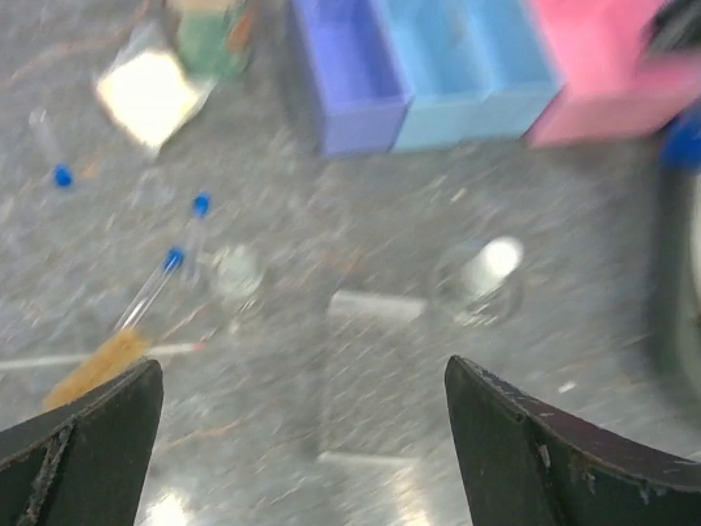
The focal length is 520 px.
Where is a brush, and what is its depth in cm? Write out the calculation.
Position in the image: (126, 346)
Opposite edges: (115, 331), (143, 355)
Apparent size = √((143 - 115)² + (355 - 331)²) = 37 px
True size ≈ 2.8 cm
Distance = focal length · true size / apparent size = 520 · 2.8 / 37 = 39.4 cm
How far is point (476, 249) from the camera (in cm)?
48.1
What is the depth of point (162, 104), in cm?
47.6
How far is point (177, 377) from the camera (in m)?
0.417
